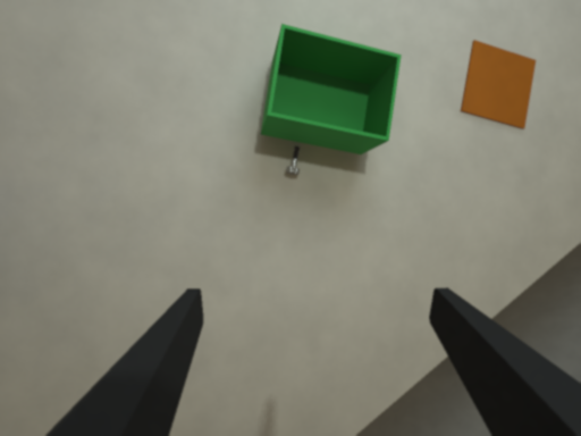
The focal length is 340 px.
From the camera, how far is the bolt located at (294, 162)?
About 14.0 inches
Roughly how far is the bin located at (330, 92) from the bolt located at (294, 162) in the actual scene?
About 3.6 inches
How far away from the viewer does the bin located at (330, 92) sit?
About 14.6 inches
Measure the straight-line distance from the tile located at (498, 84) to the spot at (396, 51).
About 5.3 inches
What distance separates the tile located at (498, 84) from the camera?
About 16.1 inches
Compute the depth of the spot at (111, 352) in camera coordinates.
About 13.1 inches
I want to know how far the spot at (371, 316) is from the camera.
About 15.0 inches
